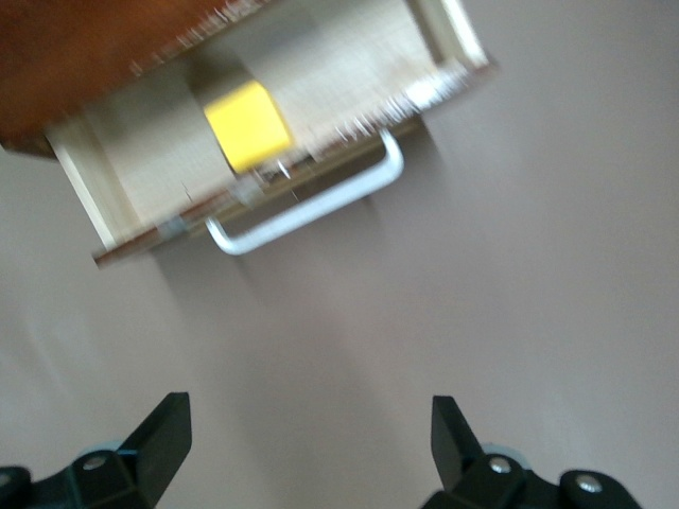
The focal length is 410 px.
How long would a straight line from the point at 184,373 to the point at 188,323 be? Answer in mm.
Around 64 mm
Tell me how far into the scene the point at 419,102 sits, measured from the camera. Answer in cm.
Around 28.6 cm
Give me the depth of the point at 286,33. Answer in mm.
Around 341 mm
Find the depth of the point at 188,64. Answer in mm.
Around 350 mm
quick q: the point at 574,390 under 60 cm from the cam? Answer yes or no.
Yes
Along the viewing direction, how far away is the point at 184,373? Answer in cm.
Around 51.1 cm
